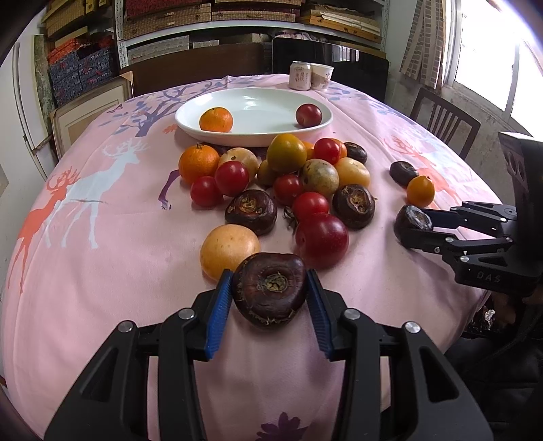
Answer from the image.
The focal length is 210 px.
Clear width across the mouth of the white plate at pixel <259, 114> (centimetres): 24.8
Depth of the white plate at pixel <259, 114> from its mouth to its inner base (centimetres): 3.0
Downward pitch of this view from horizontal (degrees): 48
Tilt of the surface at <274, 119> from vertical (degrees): 86
